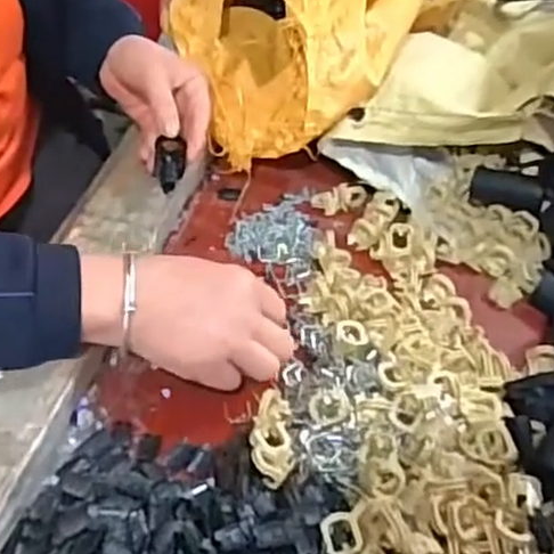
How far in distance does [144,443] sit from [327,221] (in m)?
0.269

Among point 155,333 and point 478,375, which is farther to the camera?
point 478,375

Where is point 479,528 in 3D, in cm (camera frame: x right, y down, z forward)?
(11.7, 14.4, 48.5)

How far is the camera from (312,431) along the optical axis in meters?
0.531

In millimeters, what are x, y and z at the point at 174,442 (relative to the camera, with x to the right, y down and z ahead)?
(-68, 107, 524)

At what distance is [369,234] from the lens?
67.0cm

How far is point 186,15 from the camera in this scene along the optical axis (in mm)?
747

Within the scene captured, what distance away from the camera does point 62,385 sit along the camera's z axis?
0.499 m

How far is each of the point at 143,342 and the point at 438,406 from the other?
0.647 feet

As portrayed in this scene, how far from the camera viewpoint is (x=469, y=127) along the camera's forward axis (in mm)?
696

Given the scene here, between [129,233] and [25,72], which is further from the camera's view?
[25,72]

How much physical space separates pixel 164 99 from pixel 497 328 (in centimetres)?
32.8

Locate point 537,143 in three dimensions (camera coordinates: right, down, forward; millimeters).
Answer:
(231, -121, 702)

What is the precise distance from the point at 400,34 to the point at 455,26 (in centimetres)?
16.4

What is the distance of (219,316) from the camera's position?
50.4cm

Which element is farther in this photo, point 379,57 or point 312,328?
point 379,57

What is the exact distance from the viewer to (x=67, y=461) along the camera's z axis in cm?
49.3

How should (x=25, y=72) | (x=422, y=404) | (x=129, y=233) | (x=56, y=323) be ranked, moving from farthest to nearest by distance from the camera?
1. (x=25, y=72)
2. (x=129, y=233)
3. (x=422, y=404)
4. (x=56, y=323)

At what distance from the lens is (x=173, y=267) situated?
0.505m

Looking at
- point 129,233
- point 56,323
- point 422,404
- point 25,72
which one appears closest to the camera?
point 56,323

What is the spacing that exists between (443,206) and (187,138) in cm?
24.3

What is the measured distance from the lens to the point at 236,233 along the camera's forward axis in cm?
66.6

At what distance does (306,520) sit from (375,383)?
12.1 cm
